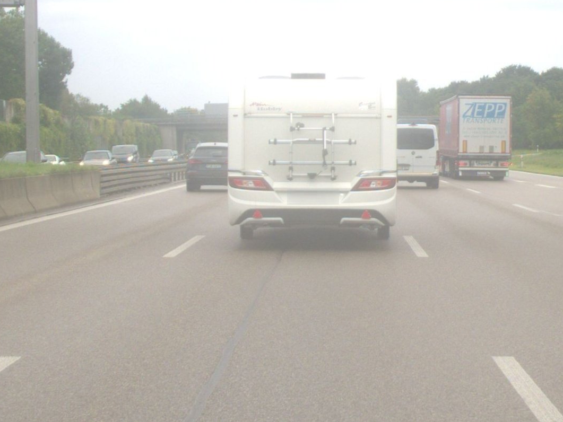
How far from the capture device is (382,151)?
24947 mm

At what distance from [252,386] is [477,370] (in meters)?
1.72

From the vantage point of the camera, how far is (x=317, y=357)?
13.2 meters

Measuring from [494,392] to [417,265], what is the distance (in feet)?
39.2

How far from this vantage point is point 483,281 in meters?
20.0

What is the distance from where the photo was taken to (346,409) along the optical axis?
34.6 feet

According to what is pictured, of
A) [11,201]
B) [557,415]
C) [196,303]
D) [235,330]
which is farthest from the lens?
[11,201]

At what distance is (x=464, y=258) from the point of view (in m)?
24.5

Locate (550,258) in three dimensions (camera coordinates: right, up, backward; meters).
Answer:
(3.62, -0.64, -24.41)

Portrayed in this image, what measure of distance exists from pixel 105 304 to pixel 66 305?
1.37 ft

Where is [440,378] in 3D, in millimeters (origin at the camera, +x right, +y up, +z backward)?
(1040, -1093, -11927)

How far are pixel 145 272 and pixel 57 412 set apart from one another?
11.2m

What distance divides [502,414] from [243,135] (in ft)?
48.7

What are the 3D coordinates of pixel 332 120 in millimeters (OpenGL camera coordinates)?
(706, 1237, -24964)

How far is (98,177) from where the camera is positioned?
48740 mm

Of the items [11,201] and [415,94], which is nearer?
[415,94]

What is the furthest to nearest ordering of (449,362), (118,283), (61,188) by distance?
(61,188) > (118,283) > (449,362)

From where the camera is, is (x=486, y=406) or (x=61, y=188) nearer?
(x=486, y=406)

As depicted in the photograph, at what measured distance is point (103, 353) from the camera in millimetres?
13401

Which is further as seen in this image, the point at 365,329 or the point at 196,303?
the point at 196,303

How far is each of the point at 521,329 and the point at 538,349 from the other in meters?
1.40

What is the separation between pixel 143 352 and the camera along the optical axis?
13472mm

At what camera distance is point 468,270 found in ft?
72.0
